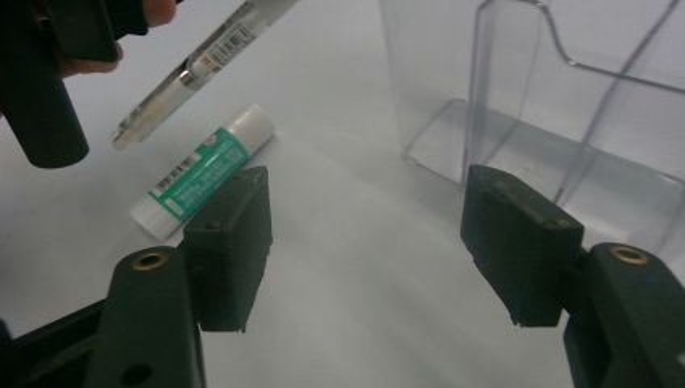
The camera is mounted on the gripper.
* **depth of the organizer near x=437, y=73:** 5.4in
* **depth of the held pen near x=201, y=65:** 5.3in
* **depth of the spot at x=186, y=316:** 2.2in
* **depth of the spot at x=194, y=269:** 2.8in
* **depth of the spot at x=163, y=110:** 5.7in
